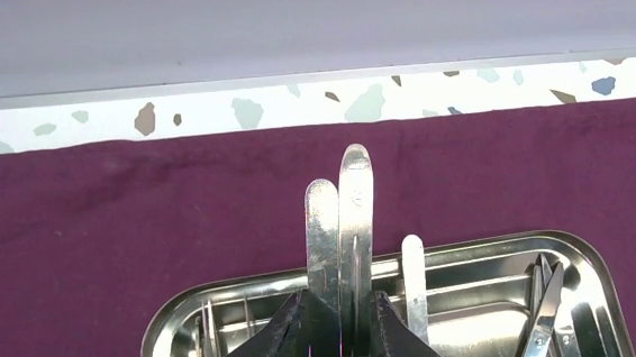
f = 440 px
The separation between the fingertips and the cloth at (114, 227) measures 6 inches.
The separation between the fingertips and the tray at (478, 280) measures 4 inches.
